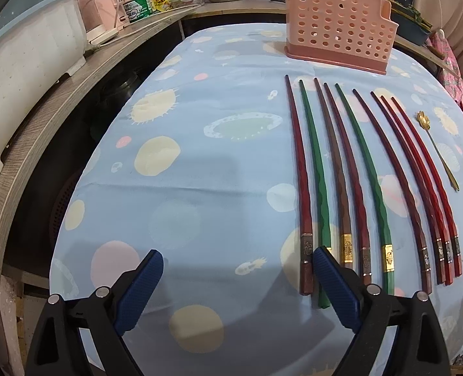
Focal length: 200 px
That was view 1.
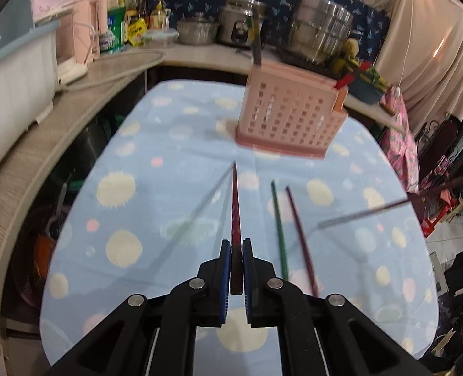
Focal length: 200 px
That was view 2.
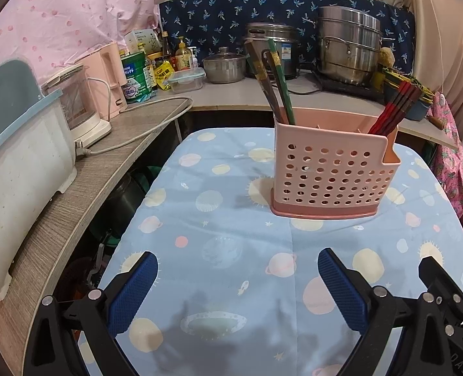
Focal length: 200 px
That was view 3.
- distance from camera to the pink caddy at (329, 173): 225 millimeters.
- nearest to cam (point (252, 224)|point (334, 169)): Point (334, 169).
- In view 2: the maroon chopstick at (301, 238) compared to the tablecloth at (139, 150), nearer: The maroon chopstick.
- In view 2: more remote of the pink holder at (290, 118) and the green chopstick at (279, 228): The pink holder.
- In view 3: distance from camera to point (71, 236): 211 millimeters.
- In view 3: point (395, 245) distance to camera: 218 millimeters.
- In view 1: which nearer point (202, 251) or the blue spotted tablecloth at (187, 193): Point (202, 251).
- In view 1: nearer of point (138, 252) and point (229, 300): Point (229, 300).
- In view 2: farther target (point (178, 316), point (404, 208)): Point (404, 208).
